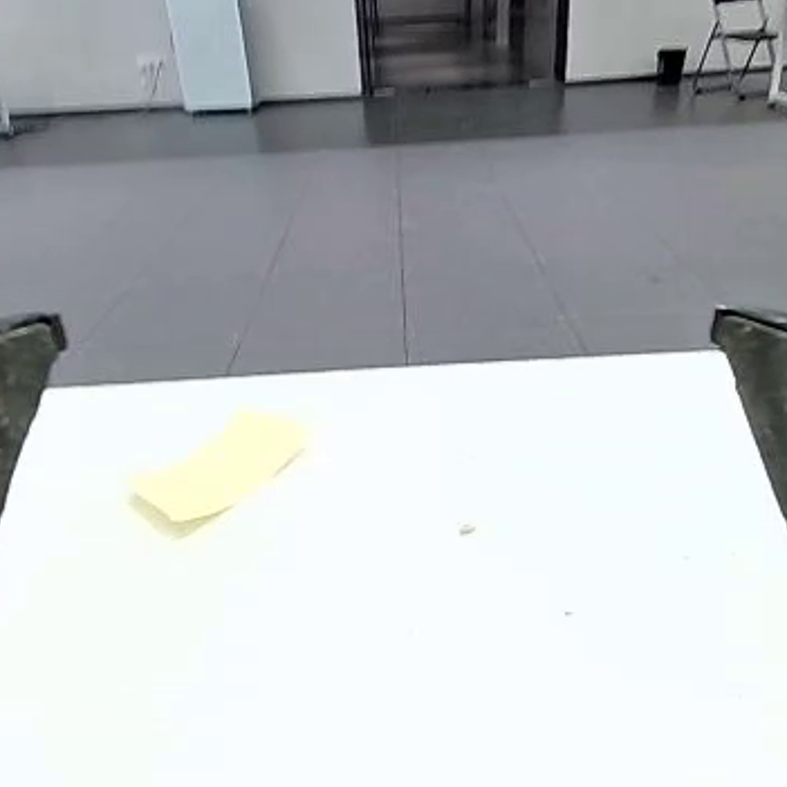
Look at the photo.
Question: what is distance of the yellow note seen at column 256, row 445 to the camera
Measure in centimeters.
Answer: Approximately 35.7 centimeters.

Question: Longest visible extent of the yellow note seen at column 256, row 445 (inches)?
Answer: close to 3.2 inches

